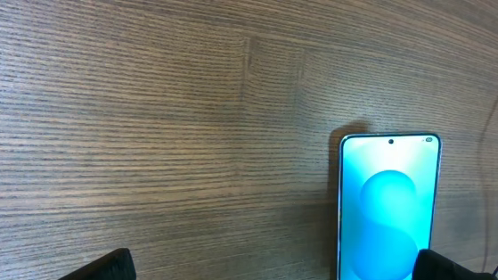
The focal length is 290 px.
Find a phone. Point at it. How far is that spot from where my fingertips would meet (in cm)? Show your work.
Where the fingertips would meet: pixel (274, 263), depth ≈ 9.5 cm
Phone: pixel (388, 168), depth ≈ 18.8 cm
Forward = object depth - fingertip depth = 18.8 - 9.5 = 9.3 cm
Right of the fingertips ≈ 7.3 cm
Down from the fingertips ≈ -2.9 cm
Straight-line distance = √(forward² + right² + down²) = √(9.3² + 7.3² + (-2.9)²) = 12.2 cm
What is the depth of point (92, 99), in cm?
13.5
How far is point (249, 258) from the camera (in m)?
0.191
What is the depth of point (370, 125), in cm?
21.6
